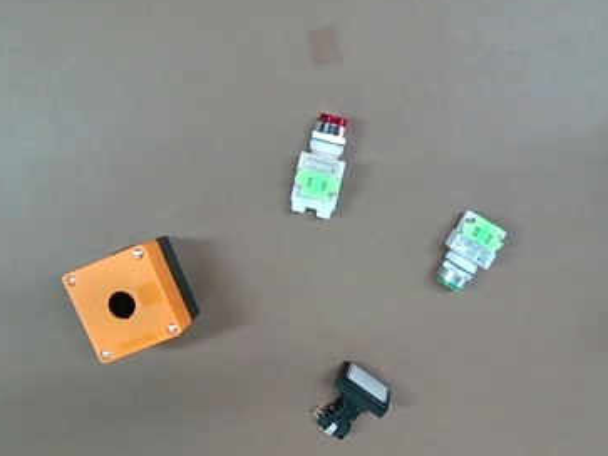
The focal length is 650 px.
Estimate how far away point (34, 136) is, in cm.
55.0
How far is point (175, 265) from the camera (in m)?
0.549
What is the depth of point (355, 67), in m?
0.539
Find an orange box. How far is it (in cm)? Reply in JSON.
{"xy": [133, 299], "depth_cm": 51.6}
